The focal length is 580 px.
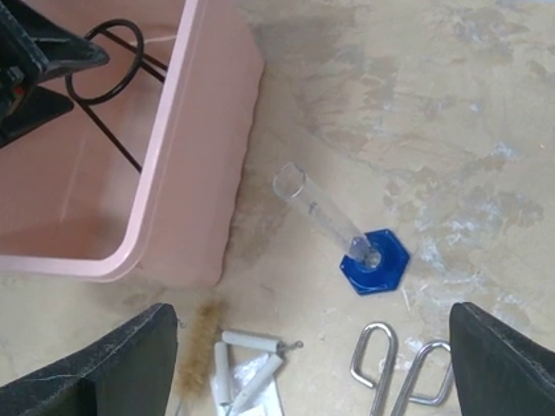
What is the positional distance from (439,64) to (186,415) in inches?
14.80

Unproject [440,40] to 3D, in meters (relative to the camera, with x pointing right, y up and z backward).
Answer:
(0.145, 0.148, -0.512)

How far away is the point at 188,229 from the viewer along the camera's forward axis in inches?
17.96

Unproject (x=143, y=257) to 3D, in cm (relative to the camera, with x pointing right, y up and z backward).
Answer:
(-9.2, -3.5, -40.6)

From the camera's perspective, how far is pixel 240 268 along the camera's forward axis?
520 millimetres

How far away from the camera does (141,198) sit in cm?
39.6

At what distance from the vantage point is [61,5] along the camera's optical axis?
576 millimetres

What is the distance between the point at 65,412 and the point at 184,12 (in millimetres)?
401

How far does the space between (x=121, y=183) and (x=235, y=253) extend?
0.169 m

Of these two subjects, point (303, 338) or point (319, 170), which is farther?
point (319, 170)

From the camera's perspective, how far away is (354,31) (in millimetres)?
559

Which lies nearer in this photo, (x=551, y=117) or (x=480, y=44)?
(x=551, y=117)

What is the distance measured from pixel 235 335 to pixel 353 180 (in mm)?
167

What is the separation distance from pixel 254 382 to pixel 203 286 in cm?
10.0

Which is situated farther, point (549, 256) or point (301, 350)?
point (301, 350)

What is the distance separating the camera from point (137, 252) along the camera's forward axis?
387mm

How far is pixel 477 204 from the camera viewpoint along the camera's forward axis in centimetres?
44.3

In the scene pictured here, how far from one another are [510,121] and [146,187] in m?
0.286

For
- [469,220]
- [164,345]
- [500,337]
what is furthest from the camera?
[469,220]

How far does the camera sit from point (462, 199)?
17.68 inches

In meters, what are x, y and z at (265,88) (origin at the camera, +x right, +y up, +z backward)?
(-0.010, 0.117, -0.583)

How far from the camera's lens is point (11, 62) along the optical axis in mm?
425

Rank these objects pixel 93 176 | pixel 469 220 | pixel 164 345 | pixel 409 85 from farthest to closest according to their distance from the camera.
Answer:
pixel 93 176, pixel 409 85, pixel 469 220, pixel 164 345
